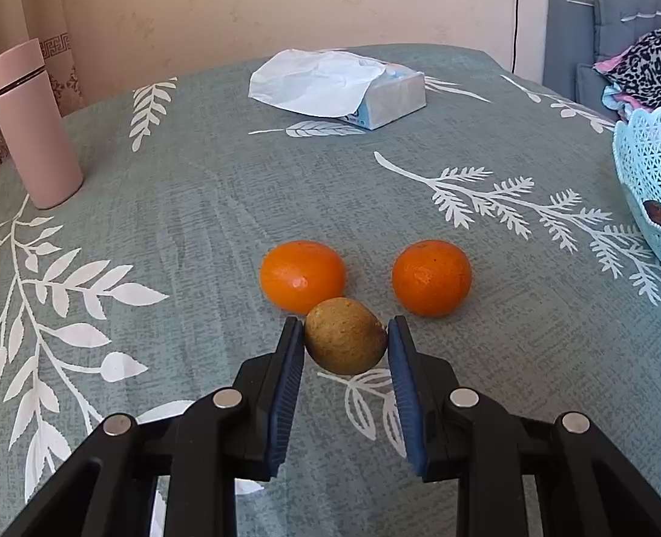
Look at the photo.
Operator: the camera and the spot at column 257, row 115 more than 90 cm apart? Answer yes or no.
Robot: no
Operator: The spot at column 522, row 183 or the spot at column 227, row 87: which one is farther away from the camera?
Robot: the spot at column 227, row 87
Operator: Tell me the distance from the viewpoint to the spot at column 201, row 309.
Robot: 19.5 cm
Operator: Now find how far the spot at column 227, row 87 is from the spot at column 201, row 309.
Robot: 33.6 cm
Operator: Judging by depth only, is the spot at column 269, row 435 nearer to the viewer than the spot at column 194, row 118? Answer yes or no.
Robot: yes
Operator: Where along the depth axis is the spot at column 646, row 208, counting from the camera?
Robot: 18.2 cm
Operator: How far apart, point to point, are the spot at column 194, row 118 and the spot at column 257, row 115?
Robot: 7.5 cm
